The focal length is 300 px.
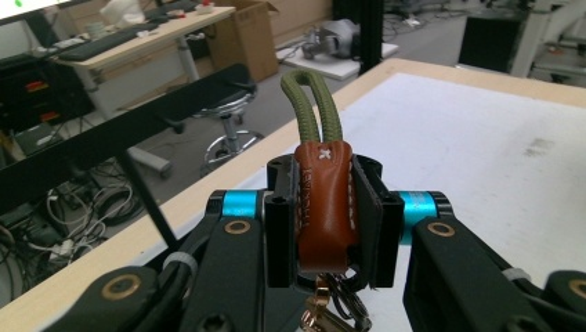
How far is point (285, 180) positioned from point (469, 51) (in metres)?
2.38

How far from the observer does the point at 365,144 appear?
47.3 centimetres

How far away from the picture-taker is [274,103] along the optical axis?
210.0 centimetres

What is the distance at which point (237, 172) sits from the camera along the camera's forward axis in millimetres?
488

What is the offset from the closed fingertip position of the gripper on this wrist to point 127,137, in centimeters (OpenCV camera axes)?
(-13.0, -2.8, 10.4)

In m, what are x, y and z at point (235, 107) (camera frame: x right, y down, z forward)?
(-0.218, -0.223, 1.136)

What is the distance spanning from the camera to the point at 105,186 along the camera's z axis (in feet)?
5.18

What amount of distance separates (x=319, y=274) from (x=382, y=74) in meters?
0.70

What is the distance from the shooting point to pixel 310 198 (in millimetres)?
93

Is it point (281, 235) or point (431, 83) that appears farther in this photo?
point (431, 83)

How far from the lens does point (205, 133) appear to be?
1.91m

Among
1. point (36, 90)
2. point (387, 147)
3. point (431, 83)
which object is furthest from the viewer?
point (36, 90)

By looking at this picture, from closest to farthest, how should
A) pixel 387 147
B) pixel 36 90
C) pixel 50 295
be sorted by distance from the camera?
pixel 50 295, pixel 387 147, pixel 36 90

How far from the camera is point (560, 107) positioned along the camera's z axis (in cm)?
47.9

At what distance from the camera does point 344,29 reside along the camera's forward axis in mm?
2335

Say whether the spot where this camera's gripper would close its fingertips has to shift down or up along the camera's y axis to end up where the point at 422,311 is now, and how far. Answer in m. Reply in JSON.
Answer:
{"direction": "down", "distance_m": 0.026}

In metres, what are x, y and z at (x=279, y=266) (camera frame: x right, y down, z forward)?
(-0.004, 0.027, 0.082)

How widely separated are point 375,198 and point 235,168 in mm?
434

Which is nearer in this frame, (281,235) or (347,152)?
(281,235)

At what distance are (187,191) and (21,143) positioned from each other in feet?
4.57

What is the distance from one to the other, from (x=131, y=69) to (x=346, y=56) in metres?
1.59

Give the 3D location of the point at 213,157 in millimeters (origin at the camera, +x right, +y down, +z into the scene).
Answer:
(-401, -46, 1510)

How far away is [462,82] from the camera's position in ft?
2.00

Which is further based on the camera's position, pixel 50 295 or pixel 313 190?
pixel 50 295

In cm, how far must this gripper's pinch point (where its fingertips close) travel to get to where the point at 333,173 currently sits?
1.8

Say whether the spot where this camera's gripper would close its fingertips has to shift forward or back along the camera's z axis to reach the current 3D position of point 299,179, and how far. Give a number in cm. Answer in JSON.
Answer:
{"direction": "back", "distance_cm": 1.8}

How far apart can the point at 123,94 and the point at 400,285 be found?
180.4 centimetres
